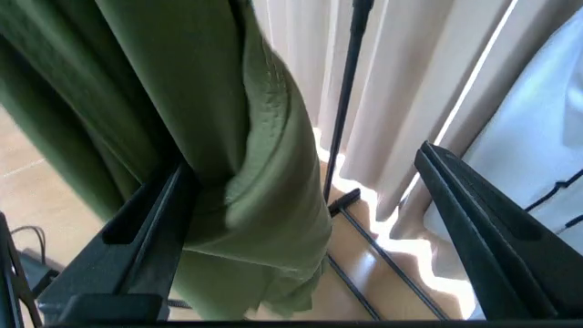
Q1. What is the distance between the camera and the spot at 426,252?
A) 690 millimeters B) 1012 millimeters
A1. B

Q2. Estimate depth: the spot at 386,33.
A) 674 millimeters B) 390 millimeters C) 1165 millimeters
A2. A

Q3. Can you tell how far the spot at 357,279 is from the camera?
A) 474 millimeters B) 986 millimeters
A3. B

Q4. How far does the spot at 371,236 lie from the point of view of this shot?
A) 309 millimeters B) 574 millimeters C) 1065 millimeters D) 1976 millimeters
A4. C

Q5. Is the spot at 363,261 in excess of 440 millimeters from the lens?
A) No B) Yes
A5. B

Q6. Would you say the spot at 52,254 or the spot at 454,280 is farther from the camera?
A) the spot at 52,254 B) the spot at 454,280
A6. A

